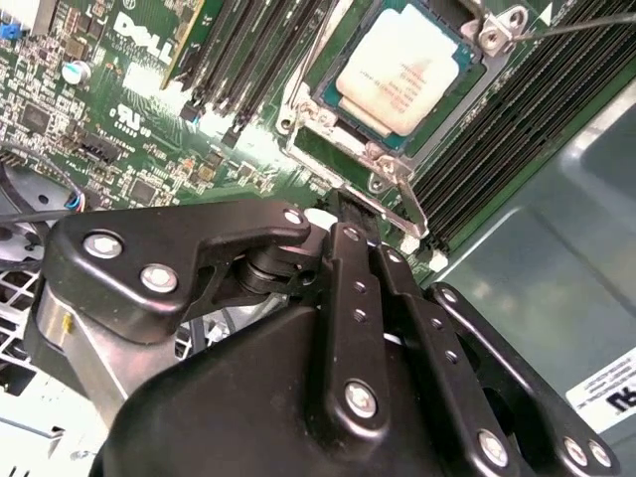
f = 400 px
> What is the Euclidean distance between the thin lever located at (566, 28) and the cpu located at (402, 79) in m? Leave out the unit.
0.071
> How far off is pixel (623, 301) from whoever took this picture in m? Leave out the unit.
0.136
> closer to camera: pixel (445, 308) or the thin lever located at (566, 28)?
pixel (445, 308)
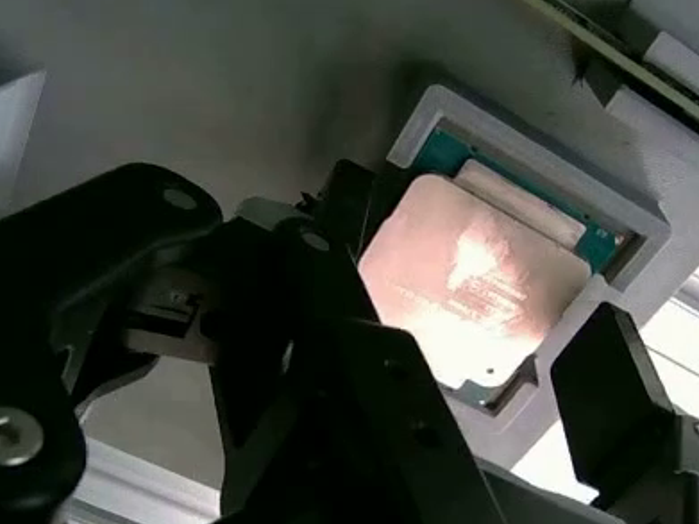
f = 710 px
> What is the Euclidean distance between the cpu located at (462, 283) and pixel (306, 167) in m? Leave out the unit.
0.041
> How far off is the cpu located at (462, 283) from whoever took this picture in m? Leave out the unit.
0.146
> closer to camera: pixel (29, 131) or pixel (208, 354)?
pixel (208, 354)
